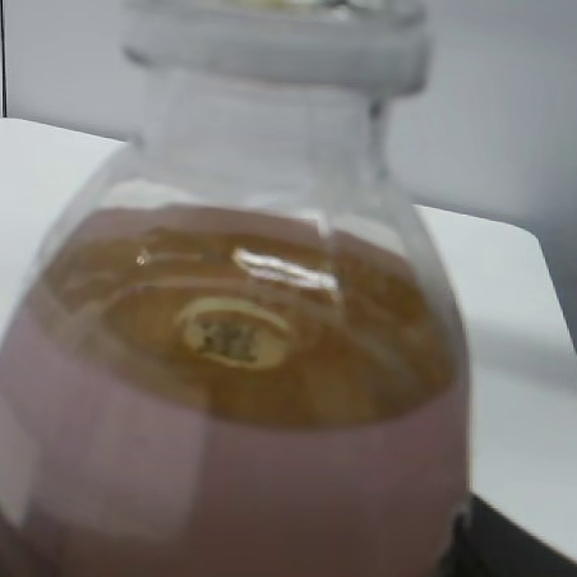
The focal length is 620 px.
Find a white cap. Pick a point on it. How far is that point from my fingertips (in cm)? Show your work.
Where the fingertips would meet: pixel (211, 458), depth ≈ 12.0 cm
White cap: pixel (363, 45), depth ≈ 49.2 cm
Forward = object depth - fingertip depth = 49.2 - 12.0 = 37.2 cm
Right of the fingertips ≈ 12.5 cm
Down from the fingertips ≈ -22.3 cm
Straight-line distance = sqrt(forward^2 + right^2 + down^2) = sqrt(37.2^2 + 12.5^2 + (-22.3)^2) = 45.1 cm
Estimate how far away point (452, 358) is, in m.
0.31
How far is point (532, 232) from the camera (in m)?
0.48
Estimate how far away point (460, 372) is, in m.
0.30
